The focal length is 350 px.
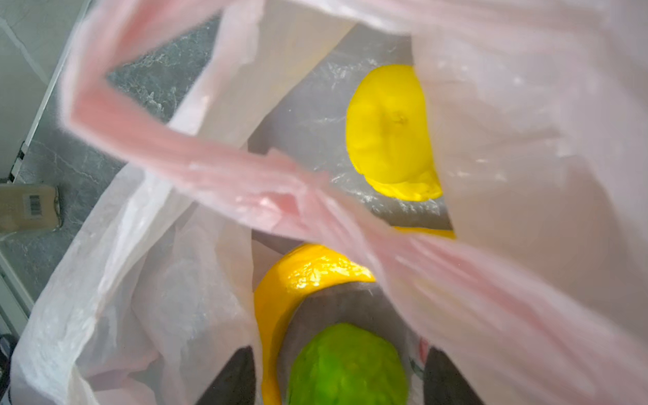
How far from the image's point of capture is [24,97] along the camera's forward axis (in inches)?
16.76

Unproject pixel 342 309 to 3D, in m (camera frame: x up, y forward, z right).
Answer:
(-0.062, 0.224, 0.012)

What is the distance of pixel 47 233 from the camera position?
369 millimetres

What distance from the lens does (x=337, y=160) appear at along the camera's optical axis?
0.232 metres

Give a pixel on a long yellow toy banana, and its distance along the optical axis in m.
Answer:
[290, 286], 0.217 m

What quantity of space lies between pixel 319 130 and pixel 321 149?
1.2 centimetres

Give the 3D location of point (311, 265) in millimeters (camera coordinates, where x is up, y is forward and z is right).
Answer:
(-34, 211, -7)

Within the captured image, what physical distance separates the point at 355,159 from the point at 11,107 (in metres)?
0.460

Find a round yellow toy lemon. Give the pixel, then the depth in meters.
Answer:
[389, 131], 0.173 meters

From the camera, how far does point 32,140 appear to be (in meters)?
0.381

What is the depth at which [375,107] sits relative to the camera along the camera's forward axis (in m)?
0.172

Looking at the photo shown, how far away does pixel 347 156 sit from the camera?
0.752 feet

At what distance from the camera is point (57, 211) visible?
1.163ft

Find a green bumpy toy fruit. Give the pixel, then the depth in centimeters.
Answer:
[347, 398], 18.5 centimeters

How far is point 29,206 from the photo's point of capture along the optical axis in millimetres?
335
